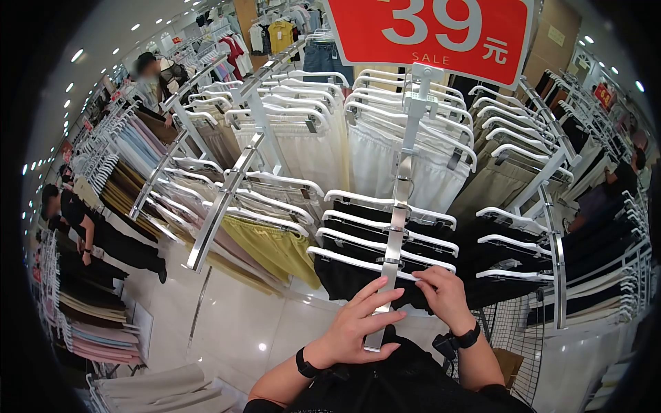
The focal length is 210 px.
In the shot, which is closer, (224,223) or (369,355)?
(369,355)

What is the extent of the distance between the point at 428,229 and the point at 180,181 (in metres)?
0.98

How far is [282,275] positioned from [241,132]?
1.00 m

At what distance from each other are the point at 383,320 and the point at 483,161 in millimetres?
549

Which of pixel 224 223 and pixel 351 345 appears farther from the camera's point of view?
pixel 224 223

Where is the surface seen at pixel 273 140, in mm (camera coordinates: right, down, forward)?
(-211, -211, 577)

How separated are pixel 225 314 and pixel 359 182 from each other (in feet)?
4.80

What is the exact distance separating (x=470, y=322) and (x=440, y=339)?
7.2 centimetres

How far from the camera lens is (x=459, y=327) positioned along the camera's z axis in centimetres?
32.2

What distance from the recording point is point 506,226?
0.56 metres

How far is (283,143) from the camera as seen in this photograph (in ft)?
2.00

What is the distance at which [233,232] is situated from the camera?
2.364ft

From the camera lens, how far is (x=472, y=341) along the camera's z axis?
30.6 cm

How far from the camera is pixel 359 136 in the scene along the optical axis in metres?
0.56

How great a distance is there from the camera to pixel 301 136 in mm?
566

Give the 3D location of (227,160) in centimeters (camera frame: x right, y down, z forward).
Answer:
(-46.7, -20.5, 74.0)

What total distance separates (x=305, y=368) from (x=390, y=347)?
15.7 centimetres

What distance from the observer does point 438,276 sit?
37.6 centimetres

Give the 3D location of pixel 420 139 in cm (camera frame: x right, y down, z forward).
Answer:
(20.2, -19.3, 51.4)

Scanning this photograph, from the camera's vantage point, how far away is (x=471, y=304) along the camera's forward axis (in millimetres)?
752

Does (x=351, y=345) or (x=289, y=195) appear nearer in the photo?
(x=351, y=345)
